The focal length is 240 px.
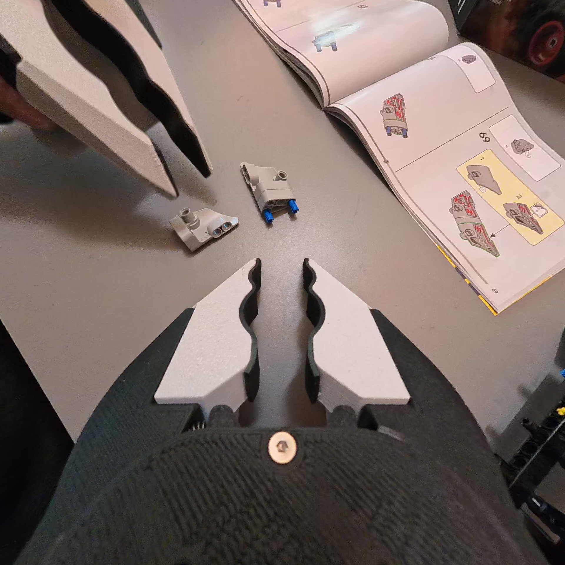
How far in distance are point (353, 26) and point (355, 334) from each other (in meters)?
0.267

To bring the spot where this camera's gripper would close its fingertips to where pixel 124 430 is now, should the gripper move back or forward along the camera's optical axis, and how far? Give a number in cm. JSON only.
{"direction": "back", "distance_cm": 9.7}

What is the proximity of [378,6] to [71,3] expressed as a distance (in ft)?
0.810

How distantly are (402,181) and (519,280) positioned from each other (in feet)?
0.328

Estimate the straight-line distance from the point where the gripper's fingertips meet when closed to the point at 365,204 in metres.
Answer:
0.075

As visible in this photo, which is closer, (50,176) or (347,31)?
(50,176)

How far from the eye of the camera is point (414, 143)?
17.5 cm

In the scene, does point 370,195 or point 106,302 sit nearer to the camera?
point 106,302

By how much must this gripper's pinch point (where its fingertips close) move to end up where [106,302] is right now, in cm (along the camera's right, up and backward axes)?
(-11.1, -2.7, 0.4)

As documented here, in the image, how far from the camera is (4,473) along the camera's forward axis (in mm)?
127

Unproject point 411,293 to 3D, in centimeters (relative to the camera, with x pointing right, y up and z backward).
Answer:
(8.3, -0.7, -15.2)

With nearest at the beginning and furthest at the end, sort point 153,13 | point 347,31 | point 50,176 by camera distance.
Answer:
point 50,176, point 347,31, point 153,13

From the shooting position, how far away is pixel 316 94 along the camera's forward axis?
19.1 centimetres

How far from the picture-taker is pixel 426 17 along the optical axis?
0.641 ft

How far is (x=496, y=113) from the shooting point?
0.605 feet

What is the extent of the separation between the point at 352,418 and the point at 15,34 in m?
0.169

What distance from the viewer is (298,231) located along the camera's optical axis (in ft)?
0.535

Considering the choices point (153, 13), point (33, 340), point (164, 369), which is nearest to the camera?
point (164, 369)

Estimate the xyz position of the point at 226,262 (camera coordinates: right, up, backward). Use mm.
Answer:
(-37, 13, -157)

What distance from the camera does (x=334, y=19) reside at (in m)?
0.212

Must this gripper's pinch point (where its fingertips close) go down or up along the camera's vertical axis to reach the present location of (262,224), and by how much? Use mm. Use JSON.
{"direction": "up", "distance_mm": 26}

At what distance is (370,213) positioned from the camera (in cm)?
16.8

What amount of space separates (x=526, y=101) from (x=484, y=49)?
0.065m

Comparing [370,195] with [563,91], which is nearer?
[370,195]

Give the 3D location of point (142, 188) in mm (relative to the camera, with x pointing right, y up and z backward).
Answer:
(-101, 68, -171)

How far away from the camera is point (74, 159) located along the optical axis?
17.7 cm

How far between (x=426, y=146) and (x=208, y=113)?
17.1 centimetres
